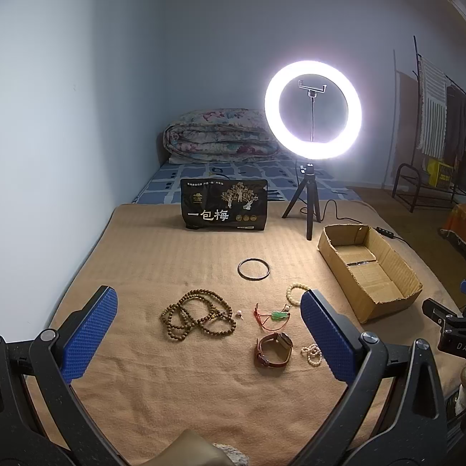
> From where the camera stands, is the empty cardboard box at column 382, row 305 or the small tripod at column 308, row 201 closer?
empty cardboard box
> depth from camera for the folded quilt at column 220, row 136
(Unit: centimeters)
123.5
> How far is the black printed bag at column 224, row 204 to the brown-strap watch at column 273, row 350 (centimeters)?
39.6
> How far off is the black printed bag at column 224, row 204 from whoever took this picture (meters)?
0.599
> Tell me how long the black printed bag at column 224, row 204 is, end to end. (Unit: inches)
9.4
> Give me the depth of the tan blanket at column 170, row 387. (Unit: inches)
10.1
